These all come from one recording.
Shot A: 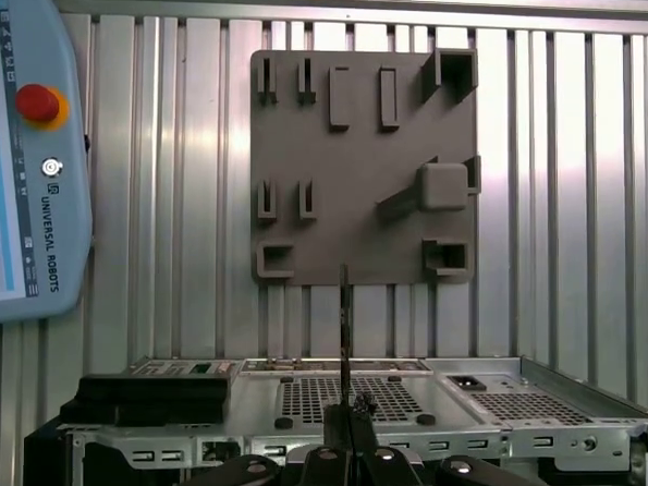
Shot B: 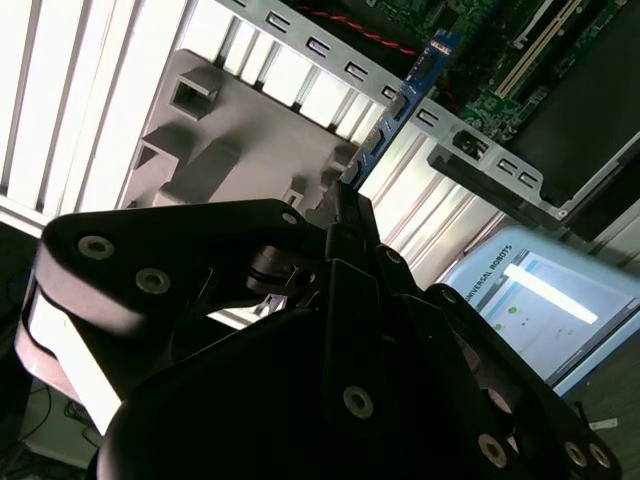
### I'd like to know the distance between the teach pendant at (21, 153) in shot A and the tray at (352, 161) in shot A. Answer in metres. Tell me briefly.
0.283 m

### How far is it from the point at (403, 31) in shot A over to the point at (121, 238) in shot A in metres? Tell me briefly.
Looks like 0.329 m.

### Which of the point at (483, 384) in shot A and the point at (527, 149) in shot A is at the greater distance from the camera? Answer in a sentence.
The point at (527, 149) in shot A sits farther back.

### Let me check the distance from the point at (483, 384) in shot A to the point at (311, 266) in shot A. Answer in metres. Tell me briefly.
Straight line: 0.179 m.

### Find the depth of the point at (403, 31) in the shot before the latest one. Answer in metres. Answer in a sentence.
I'd say 0.412 m.

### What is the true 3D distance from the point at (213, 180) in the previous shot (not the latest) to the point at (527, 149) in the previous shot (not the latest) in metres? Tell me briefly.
Best guess: 0.302 m.

